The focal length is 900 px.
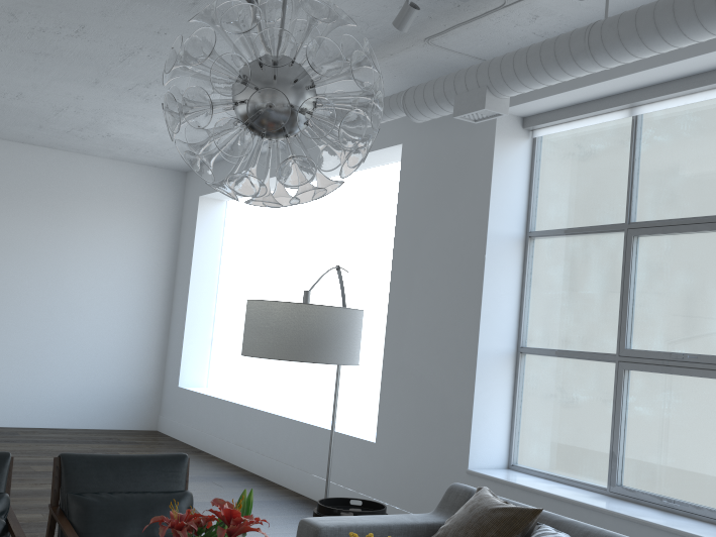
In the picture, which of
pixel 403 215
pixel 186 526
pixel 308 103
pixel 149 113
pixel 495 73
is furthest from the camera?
pixel 149 113

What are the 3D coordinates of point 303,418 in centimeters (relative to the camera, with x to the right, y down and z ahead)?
(-49, 135, 812)

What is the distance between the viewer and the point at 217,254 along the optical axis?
36.0 feet

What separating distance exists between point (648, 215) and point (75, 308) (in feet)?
33.2

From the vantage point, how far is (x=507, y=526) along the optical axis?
12.4 feet

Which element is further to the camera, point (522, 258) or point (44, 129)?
point (44, 129)

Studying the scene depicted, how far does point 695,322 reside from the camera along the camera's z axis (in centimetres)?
1569

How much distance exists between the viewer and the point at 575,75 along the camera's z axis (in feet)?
14.2

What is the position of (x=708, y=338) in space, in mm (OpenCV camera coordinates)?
(6489, 1300, 16302)

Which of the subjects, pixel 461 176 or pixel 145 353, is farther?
pixel 145 353

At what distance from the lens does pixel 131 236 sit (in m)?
11.0

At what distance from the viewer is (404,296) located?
259 inches

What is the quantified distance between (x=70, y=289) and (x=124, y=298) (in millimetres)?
643

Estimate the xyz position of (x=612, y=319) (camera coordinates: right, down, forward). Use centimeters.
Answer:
(435, 87, 1511)

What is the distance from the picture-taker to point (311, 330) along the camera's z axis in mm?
3091

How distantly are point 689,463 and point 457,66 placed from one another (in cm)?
1203

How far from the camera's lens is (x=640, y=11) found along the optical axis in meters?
3.87

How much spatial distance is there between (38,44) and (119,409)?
558 centimetres

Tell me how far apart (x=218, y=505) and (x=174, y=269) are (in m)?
9.28

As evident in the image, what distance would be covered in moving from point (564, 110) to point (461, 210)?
0.98 meters

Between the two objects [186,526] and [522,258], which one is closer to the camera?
[186,526]

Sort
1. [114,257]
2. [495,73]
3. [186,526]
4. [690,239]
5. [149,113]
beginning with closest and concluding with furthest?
[186,526] < [495,73] < [149,113] < [114,257] < [690,239]

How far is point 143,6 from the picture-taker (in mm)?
5442
